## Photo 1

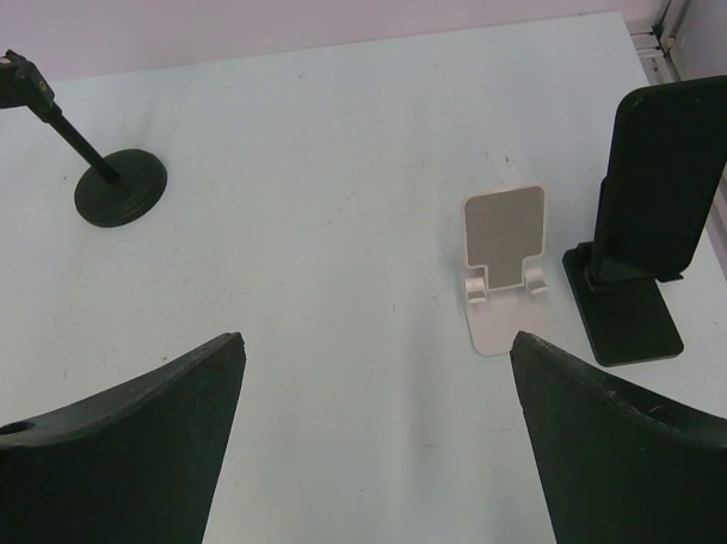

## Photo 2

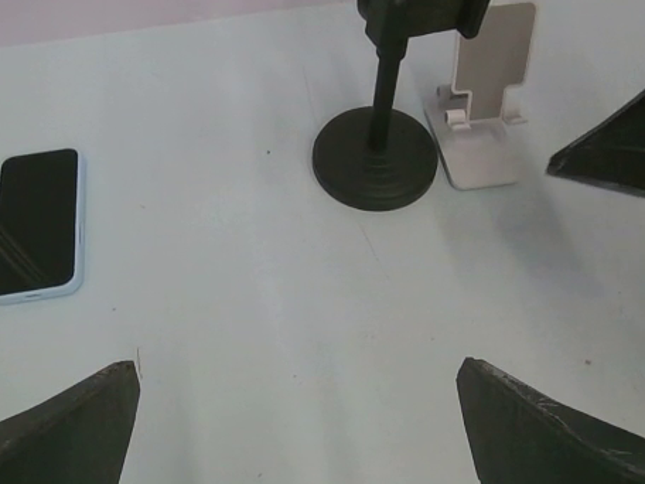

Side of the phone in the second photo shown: left.
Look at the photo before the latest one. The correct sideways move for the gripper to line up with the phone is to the right.
